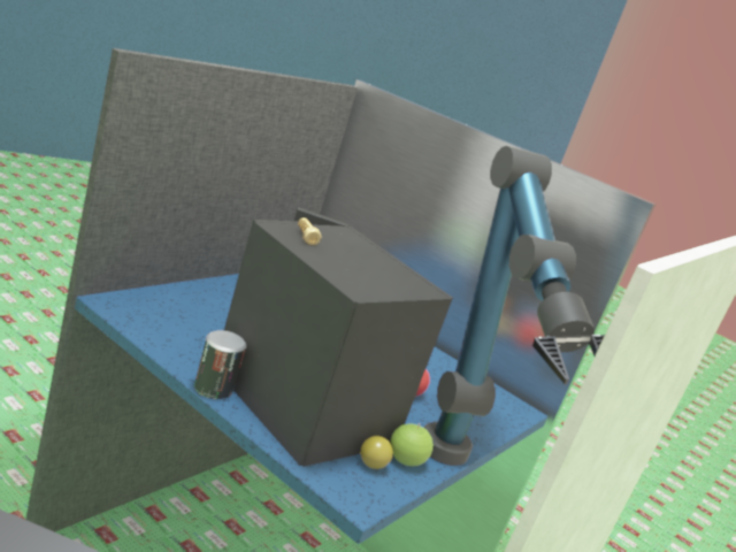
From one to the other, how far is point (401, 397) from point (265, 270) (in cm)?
33.9

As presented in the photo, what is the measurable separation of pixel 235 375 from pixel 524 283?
29.36 inches

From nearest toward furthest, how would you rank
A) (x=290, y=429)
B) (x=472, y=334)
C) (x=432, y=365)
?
1. (x=290, y=429)
2. (x=472, y=334)
3. (x=432, y=365)

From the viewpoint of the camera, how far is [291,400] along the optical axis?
1316mm

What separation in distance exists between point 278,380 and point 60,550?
0.952 meters

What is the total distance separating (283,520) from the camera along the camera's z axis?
217.9cm

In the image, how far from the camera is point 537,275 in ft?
4.129

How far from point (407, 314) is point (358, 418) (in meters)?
0.208

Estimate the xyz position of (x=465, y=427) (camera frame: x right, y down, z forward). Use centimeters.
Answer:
(18.4, 28.7, 144.1)

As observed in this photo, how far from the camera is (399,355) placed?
4.346ft

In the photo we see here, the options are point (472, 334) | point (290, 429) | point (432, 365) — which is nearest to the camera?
point (290, 429)

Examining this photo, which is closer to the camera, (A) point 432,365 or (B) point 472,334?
(B) point 472,334

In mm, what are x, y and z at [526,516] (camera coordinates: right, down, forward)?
(210, 321, 1011)

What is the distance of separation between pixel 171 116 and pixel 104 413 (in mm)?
741

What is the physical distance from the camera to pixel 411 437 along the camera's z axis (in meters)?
1.371

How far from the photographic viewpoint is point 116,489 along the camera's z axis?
199.2cm

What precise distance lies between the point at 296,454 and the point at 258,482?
3.487ft

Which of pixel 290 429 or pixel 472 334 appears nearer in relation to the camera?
pixel 290 429

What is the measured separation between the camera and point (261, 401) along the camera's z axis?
1.383 metres

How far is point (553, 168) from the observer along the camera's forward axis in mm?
1720

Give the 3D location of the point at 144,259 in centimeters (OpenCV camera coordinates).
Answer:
(-50.1, -3.7, 170.2)

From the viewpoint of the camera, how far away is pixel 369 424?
4.479 feet

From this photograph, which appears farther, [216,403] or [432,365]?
[432,365]
